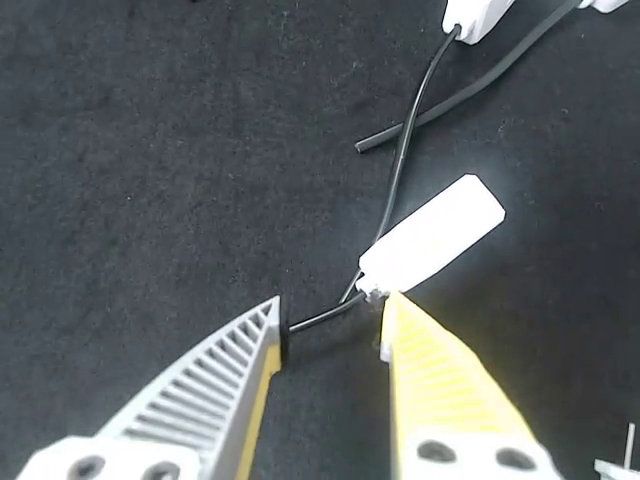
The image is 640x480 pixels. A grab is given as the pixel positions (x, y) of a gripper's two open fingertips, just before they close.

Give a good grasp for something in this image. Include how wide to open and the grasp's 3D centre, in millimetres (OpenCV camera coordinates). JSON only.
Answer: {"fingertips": [[383, 210], [456, 299]], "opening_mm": 44, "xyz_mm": [42, 7, 175]}

